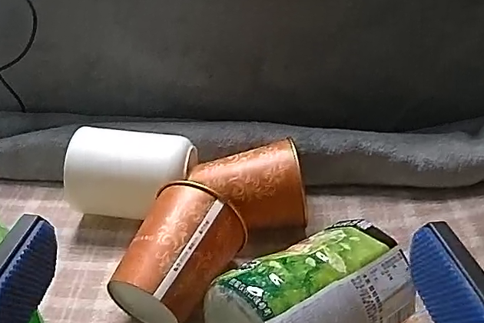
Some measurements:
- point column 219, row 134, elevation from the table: 4.8 centimeters.
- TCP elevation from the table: 16.6 centimeters.
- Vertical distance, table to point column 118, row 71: 9.2 centimeters.
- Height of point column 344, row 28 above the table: 13.0 centimeters.
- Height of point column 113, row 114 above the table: 4.8 centimeters.
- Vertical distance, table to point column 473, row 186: 0.0 centimeters.
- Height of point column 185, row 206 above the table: 6.3 centimeters.
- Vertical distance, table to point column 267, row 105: 5.7 centimeters.
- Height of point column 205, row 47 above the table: 11.4 centimeters.
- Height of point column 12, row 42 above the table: 12.6 centimeters.
